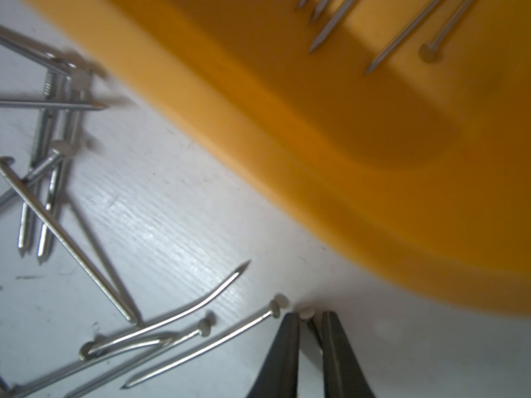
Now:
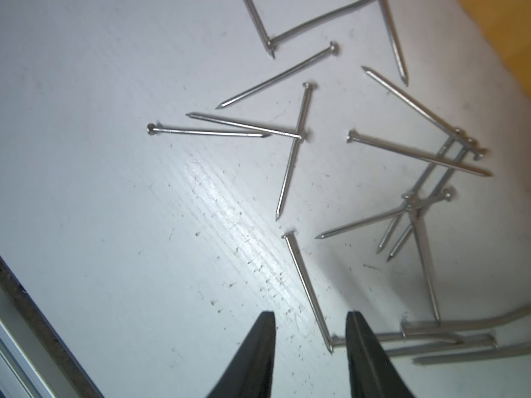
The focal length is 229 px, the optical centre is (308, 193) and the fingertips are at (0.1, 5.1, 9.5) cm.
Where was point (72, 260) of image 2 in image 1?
out of view
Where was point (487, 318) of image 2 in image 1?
[197, 295]
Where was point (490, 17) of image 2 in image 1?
out of view
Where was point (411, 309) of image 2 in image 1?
[101, 317]
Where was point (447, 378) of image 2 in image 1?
[173, 390]
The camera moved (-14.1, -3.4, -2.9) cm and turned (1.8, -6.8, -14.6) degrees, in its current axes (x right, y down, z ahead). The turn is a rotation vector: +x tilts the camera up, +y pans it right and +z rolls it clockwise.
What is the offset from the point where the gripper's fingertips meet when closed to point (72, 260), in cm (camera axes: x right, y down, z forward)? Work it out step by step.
In image 1: out of view, so can't triangulate
Estimated depth: about 15.4 cm
Right of the camera: about -16.0 cm
Down from the camera: about 4.3 cm
Offset = (right, down, depth) - fingertips = (-16.0, 4.3, 15.4) - (0.1, 5.1, 9.5) = (-16.1, -0.8, 5.9) cm
Between the fingers? no
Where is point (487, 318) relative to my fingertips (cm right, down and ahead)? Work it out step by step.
In image 1: (197, 295)
Lens distortion: small
Without the rotation = (197, 295) rotated by (-1.8, 6.8, 14.6) degrees = (206, 271)
Disparity in x = 206 - 487 = -281 px
Pixels from centre = 206 - 308 = -102 px
Depth = (focal length * move right - pixels from centre * move ahead) / disparity = (229 * (-14.1) - (-102) * (-2.9)) / (-281) = (-3228.9 - 295.8) / (-281) = -3524.7 / (-281) = 12.5 cm
Right of the camera: about 9.8 cm
Down from the camera: about 6.4 cm
Offset = (right, down, depth) - fingertips = (9.8, 6.4, 12.5) - (0.1, 5.1, 9.5) = (9.7, 1.3, 3.0) cm
Between the fingers? no
